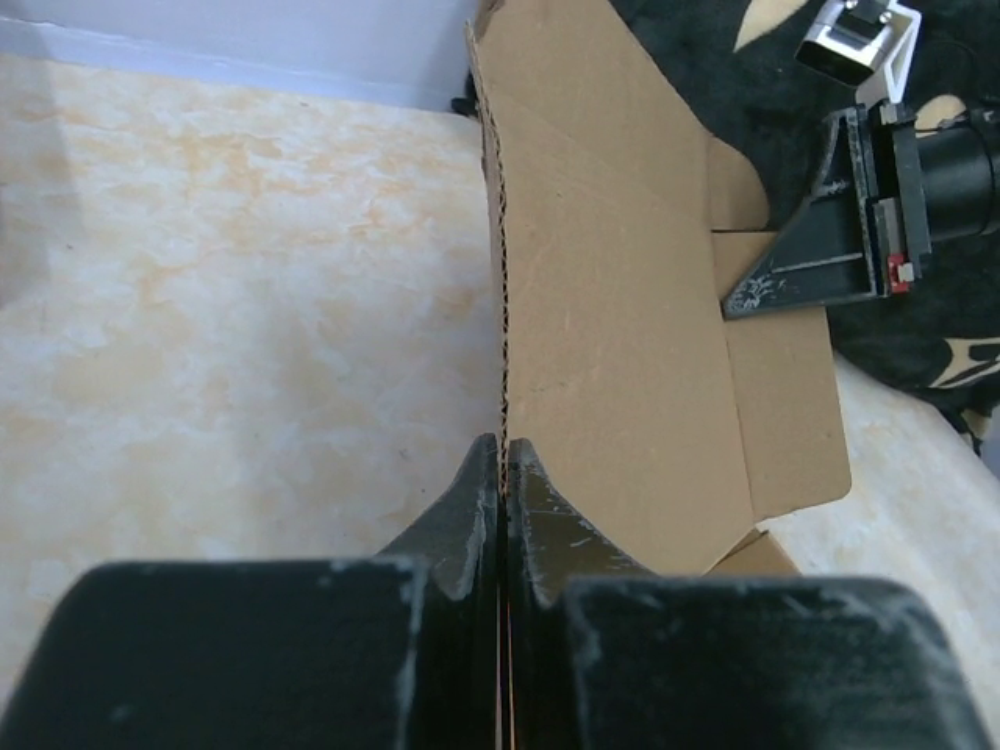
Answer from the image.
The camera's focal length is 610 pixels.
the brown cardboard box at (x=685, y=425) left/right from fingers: Right: 0.082 metres.
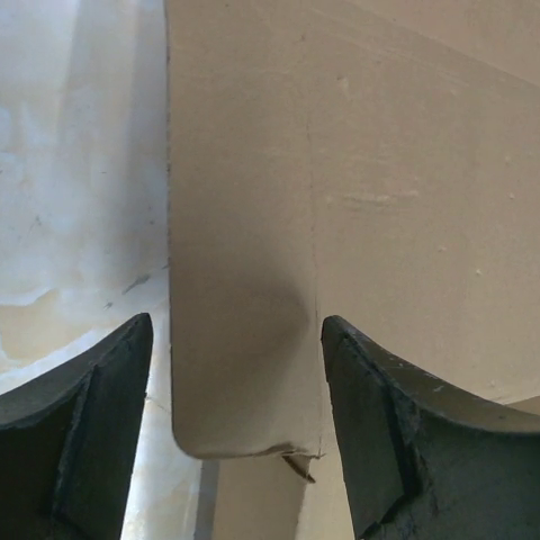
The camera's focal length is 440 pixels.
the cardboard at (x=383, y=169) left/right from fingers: Right: 0.060 metres.
